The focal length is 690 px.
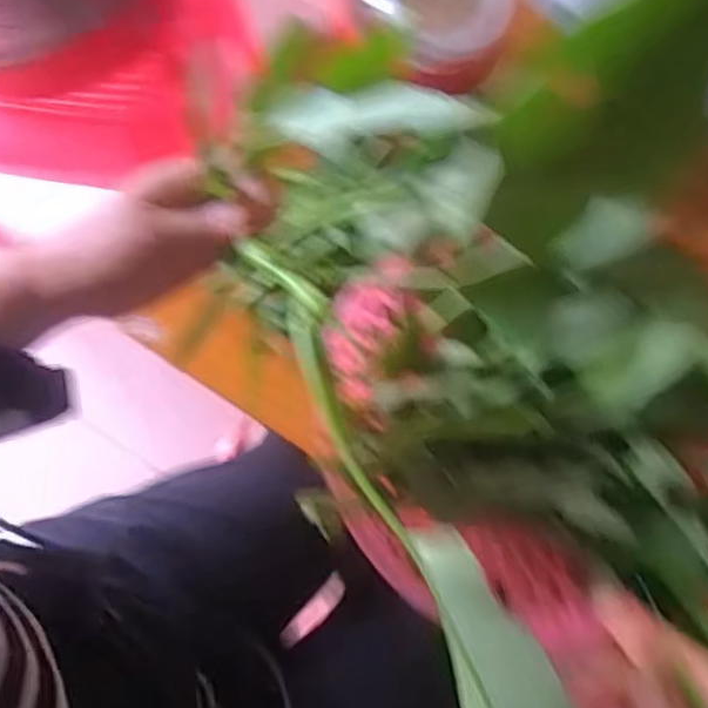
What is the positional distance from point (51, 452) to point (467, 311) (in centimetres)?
72.4

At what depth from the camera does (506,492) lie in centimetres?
44.6

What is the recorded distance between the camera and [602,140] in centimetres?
17.2

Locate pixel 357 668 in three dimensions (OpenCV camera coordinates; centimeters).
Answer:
(0.2, 22.0, 57.3)

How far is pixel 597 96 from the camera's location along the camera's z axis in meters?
0.160

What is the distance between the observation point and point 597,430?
1.453 feet

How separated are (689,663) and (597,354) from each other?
0.638 ft

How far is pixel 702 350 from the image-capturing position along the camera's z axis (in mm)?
436

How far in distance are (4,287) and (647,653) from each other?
338 mm

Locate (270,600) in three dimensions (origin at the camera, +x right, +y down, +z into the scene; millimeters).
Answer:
(-66, 179, 589)

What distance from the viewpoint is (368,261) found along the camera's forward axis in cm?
47.5

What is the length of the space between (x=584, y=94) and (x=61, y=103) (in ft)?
2.256

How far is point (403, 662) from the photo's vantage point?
56.8 centimetres

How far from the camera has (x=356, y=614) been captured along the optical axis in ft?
1.942

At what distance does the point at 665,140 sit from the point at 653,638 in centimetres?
20.9

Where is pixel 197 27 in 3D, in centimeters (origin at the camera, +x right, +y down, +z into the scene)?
(-15.4, -32.7, 62.3)

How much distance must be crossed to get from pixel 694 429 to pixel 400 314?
193mm

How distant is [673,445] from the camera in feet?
1.451
